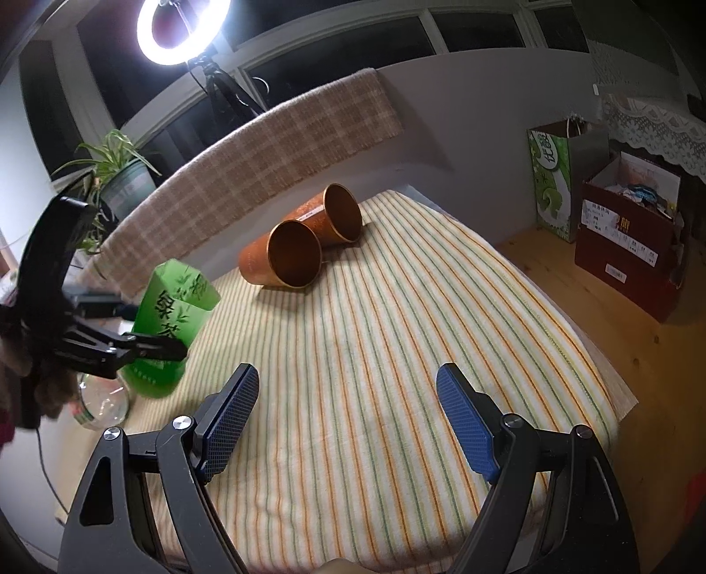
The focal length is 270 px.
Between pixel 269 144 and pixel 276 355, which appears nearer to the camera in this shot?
pixel 276 355

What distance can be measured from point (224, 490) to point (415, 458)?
0.135m

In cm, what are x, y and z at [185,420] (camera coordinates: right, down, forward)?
(-5.3, 4.1, 7.0)

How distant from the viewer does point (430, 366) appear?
16.0 cm

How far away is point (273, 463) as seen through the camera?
0.486 ft

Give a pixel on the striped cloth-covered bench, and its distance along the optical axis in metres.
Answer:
(396, 336), 0.189 metres

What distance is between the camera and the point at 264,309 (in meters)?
0.288

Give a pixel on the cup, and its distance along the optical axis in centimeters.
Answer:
(169,326), 17.5 centimeters

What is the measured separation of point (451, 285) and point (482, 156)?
1.274 ft

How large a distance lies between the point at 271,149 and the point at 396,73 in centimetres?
23.6

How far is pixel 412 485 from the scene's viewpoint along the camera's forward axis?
111 mm

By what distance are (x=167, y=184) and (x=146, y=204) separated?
5.6 centimetres

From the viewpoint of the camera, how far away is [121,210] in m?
0.431

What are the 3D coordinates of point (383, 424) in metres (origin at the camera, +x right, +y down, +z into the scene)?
(0.021, 0.076, 0.145)

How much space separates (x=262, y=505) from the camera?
0.126 meters

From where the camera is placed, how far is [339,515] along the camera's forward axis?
0.360 feet

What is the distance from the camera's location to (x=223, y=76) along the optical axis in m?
0.347

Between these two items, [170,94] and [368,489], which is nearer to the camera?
[368,489]

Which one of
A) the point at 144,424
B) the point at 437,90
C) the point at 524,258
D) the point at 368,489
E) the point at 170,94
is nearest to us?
the point at 368,489
